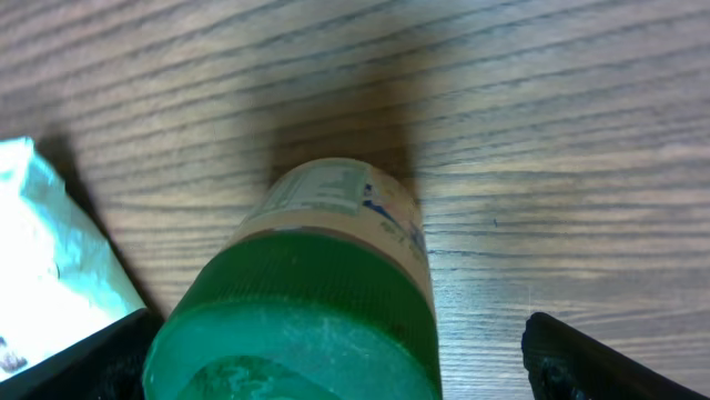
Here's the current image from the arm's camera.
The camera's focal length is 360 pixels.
[request] What's the left-right, up-down, front-back correction to get the jaws on the green-lidded jar? A rough figure will do.
[reply] Left 8 mm, up 25 mm and back 23 mm
